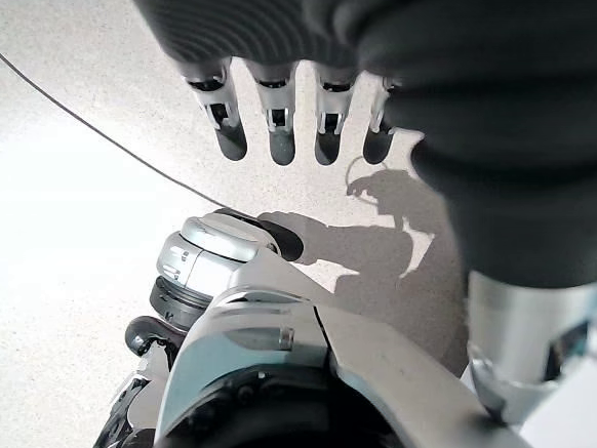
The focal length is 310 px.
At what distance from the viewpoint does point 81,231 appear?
569 mm

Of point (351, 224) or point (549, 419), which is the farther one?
point (351, 224)

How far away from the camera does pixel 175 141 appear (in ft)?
1.905

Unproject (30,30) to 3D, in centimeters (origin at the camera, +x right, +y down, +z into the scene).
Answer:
(-44.0, -31.5, 55.0)

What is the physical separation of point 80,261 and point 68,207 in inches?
3.84

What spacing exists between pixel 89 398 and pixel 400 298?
0.651m

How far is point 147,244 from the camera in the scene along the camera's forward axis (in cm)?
57.9

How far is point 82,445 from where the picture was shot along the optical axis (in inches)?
22.20

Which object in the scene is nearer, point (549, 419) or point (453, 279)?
point (549, 419)

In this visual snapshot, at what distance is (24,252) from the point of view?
56.1cm

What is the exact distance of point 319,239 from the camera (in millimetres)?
688

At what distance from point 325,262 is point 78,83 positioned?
55.2cm

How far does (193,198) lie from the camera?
1.925 feet

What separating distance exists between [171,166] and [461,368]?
0.733m

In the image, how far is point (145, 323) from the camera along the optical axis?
0.566 m

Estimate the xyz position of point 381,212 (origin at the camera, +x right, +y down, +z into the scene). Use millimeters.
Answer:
(182, -24, 699)

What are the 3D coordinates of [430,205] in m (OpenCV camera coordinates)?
(0.294, -0.040, 0.711)

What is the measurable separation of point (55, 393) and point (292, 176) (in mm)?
612

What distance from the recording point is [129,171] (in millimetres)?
576

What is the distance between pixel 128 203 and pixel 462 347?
0.759 m
